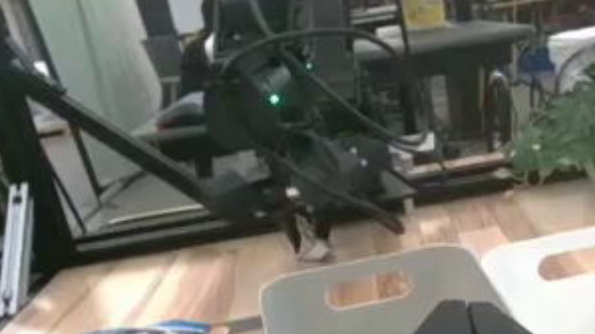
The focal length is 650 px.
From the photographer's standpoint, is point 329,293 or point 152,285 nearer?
point 329,293

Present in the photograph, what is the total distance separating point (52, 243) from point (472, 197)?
49.6 centimetres

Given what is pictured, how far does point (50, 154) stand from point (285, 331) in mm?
491

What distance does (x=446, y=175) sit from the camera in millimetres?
776

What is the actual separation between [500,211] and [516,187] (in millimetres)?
75

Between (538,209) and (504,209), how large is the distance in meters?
0.04

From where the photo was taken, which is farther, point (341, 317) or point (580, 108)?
point (580, 108)

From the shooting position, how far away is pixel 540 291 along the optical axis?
398mm

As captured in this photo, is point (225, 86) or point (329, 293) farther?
point (225, 86)

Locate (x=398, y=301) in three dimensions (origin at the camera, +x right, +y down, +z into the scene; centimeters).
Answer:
(6.9, 9.0, 42.7)

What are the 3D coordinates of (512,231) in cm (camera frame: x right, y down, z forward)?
(21.3, 6.4, 61.7)

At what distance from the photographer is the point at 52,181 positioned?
0.80 m

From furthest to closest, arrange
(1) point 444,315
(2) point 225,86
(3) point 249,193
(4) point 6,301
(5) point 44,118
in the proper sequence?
(5) point 44,118, (4) point 6,301, (3) point 249,193, (2) point 225,86, (1) point 444,315

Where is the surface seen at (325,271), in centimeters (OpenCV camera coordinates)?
(1.9, 6.9, 42.7)

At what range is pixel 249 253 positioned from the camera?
72.6 centimetres

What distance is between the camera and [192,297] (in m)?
0.64

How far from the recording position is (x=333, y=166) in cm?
57.8

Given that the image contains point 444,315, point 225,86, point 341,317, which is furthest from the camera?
point 225,86

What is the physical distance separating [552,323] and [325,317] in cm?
15.1

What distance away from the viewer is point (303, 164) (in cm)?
58.3

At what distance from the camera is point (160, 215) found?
2.815ft

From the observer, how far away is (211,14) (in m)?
0.60

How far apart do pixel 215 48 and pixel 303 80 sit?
79 mm
